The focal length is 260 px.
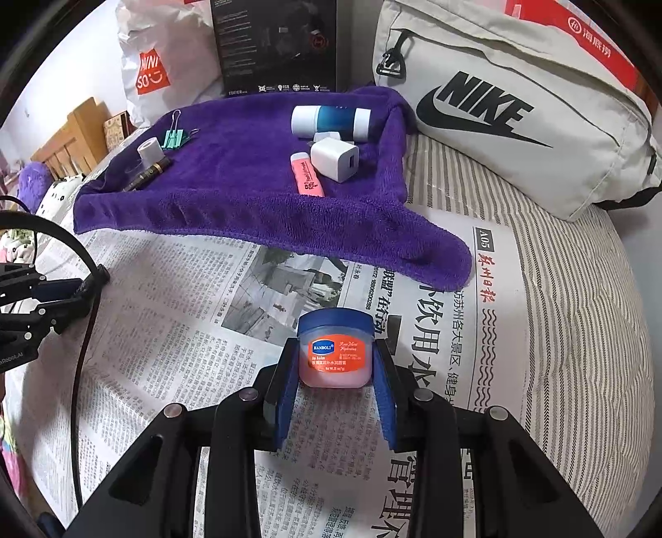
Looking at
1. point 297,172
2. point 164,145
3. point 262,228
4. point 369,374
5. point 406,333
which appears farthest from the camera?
point 164,145

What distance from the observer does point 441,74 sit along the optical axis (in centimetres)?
17.5

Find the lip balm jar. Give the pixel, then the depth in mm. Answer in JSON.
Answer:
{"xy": [334, 353], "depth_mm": 106}

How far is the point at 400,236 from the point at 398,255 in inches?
0.51

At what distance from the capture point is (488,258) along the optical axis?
147 millimetres

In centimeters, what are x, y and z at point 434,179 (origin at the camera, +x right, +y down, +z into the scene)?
(8.7, -9.1, 20.3)

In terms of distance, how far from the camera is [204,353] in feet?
0.401

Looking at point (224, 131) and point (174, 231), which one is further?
point (224, 131)

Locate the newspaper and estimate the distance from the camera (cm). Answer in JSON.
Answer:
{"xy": [173, 331], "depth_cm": 12.9}

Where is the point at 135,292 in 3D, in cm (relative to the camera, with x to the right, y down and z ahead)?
(-14.6, 0.8, 14.2)

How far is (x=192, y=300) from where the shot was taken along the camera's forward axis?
0.459ft

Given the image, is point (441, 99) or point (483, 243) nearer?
point (483, 243)

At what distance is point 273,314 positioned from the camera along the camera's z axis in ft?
0.446

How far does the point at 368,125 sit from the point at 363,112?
1.5 cm

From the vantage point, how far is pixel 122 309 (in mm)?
134

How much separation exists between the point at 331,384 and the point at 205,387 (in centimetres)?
6.7

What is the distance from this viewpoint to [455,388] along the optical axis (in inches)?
4.34

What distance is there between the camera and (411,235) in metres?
0.124

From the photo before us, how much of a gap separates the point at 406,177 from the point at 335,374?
0.175 meters
